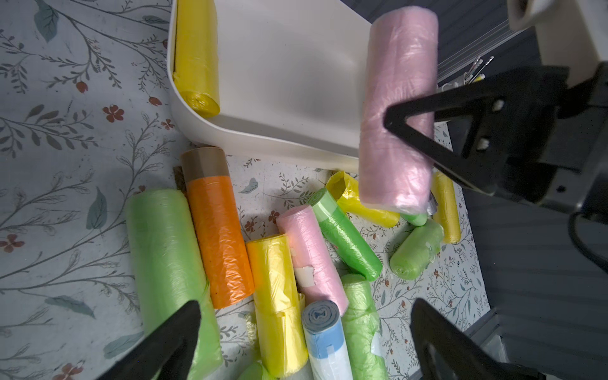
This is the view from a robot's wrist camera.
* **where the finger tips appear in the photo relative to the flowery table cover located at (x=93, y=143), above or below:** Below
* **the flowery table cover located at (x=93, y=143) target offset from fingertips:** Left by 0.195 m / up by 0.035 m / forward by 0.133 m
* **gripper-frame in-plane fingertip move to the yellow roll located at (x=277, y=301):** Left by 0.027 m / down by 0.106 m
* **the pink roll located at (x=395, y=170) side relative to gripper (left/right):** Right
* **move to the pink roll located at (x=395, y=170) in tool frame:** Right by 0.068 m / up by 0.029 m / forward by 0.083 m
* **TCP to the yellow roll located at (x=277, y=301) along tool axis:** 0.084 m
